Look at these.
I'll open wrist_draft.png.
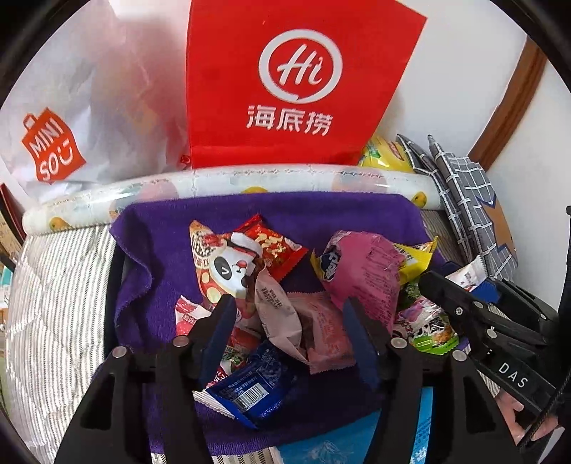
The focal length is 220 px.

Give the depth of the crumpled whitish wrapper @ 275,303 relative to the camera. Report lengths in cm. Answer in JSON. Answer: {"answer_cm": 12.7}
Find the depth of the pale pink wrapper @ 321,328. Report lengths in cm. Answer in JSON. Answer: {"answer_cm": 15.1}
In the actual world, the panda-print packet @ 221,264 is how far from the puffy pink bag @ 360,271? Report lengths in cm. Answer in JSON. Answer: {"answer_cm": 9.5}
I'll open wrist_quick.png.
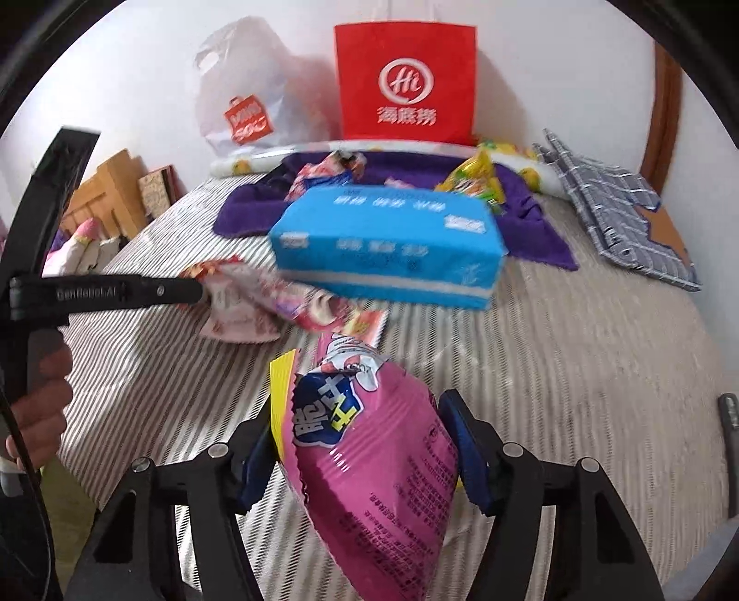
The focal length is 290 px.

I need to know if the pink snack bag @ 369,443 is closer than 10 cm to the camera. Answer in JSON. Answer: {"answer": true}
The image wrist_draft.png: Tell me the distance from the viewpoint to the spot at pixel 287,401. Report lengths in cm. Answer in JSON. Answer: {"answer_cm": 13.3}
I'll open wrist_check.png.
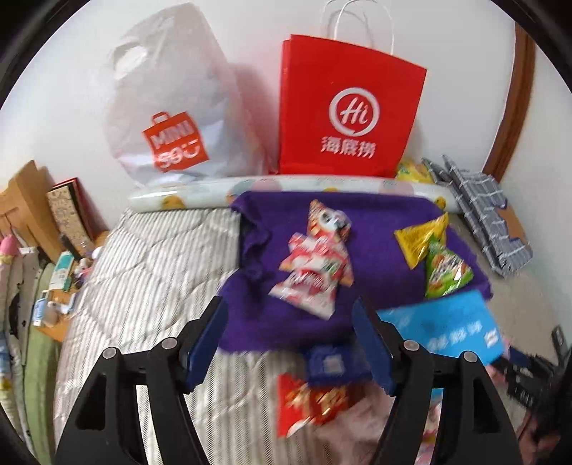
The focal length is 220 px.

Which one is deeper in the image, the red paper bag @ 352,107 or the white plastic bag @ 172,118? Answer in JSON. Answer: {"answer": "red paper bag"}
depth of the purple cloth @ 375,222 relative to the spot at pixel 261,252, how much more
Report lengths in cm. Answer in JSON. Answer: {"answer_cm": 6.2}
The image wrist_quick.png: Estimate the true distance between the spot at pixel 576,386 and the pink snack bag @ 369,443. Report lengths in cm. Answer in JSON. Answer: {"answer_cm": 15.6}
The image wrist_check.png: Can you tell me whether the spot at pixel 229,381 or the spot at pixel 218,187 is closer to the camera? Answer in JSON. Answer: {"answer": "spot at pixel 229,381"}
